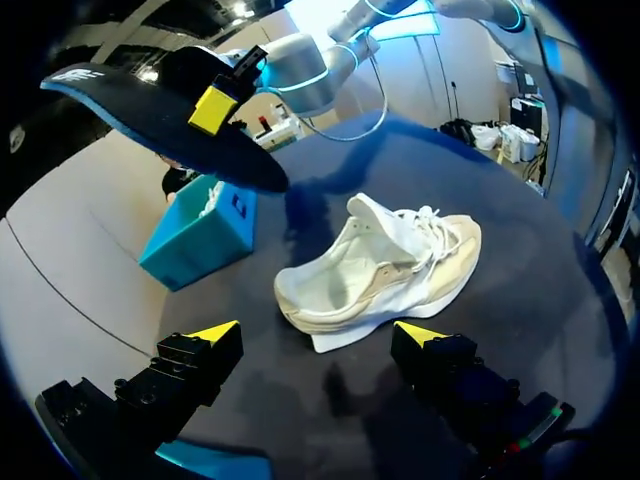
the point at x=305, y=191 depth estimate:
558 mm.
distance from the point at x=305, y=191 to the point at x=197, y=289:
382 mm.
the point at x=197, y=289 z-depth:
460 mm.
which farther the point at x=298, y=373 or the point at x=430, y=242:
The point at x=298, y=373.
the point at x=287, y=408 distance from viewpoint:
219 mm.
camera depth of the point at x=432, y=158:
452 mm.
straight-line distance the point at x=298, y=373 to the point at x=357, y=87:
2211 mm.
